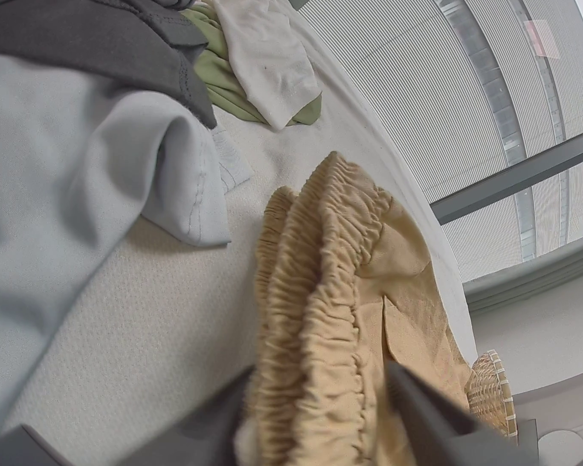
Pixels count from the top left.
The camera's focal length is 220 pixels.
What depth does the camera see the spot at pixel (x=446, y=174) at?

1.102 m from the camera.

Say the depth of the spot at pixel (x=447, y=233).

I'd say 1.223 m.

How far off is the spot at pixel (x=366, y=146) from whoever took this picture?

Its depth is about 0.353 m.

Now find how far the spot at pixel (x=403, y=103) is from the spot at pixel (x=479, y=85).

Around 0.416 m, point to point.

